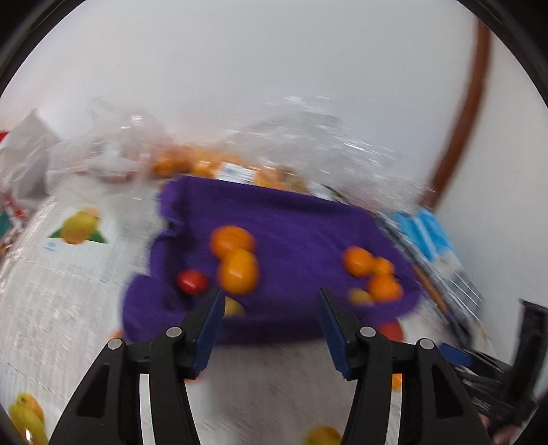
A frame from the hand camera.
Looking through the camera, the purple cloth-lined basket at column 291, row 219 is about 324 mm away.
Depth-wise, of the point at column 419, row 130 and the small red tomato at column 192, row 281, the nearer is the small red tomato at column 192, row 281.
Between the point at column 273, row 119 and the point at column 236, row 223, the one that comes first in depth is the point at column 236, row 223.
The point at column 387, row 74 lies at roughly 332 mm from the camera.
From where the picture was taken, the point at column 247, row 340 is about 151 mm away.
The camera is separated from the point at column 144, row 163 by 188 mm.
